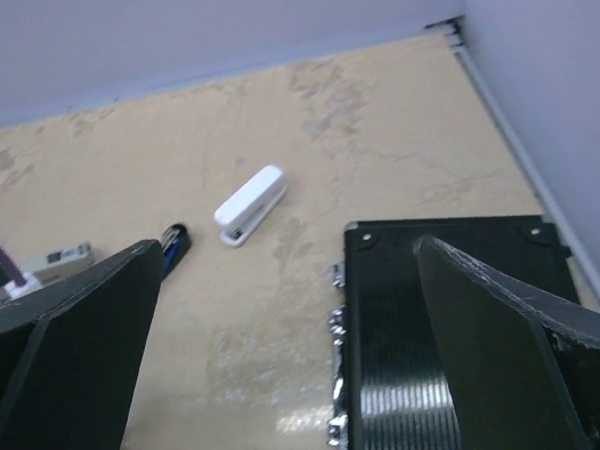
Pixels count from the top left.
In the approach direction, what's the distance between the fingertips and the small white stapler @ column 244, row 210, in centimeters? 23.0 cm along the approach axis.
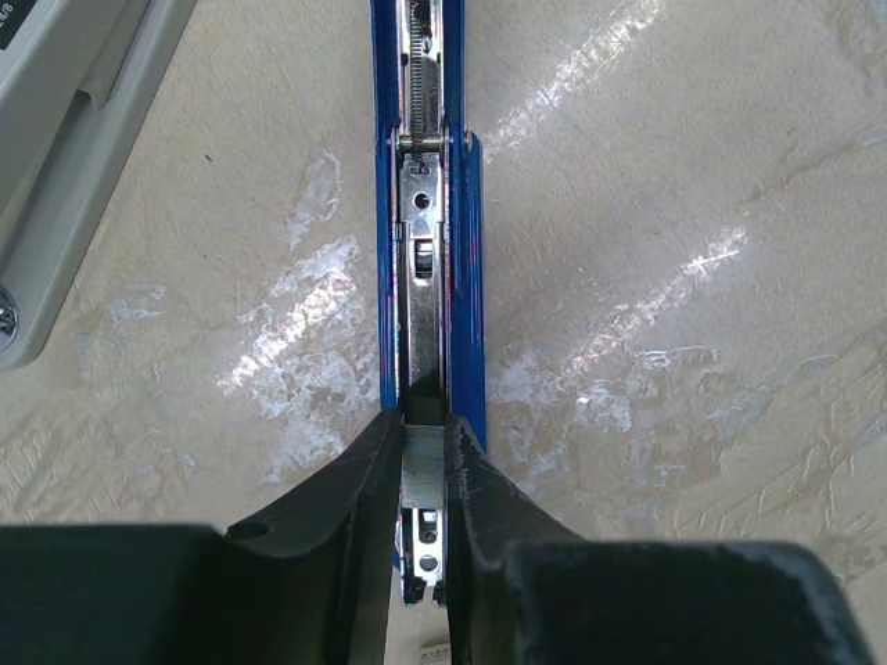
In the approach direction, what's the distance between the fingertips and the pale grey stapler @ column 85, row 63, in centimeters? 7.4 cm along the approach axis.
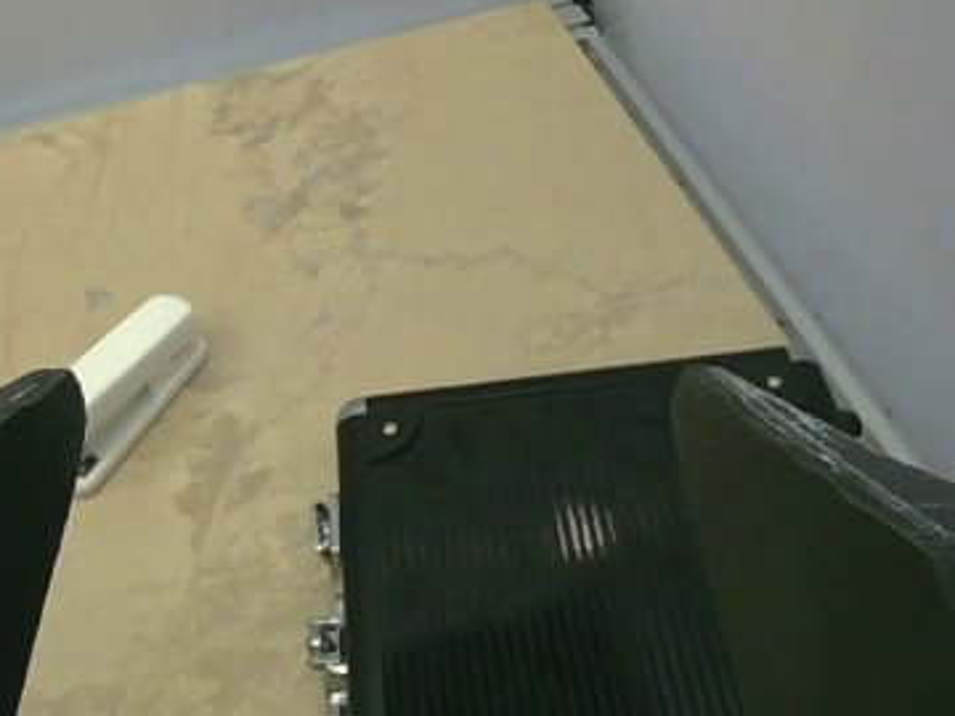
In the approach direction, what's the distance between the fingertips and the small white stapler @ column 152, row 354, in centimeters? 21.0 cm along the approach axis.
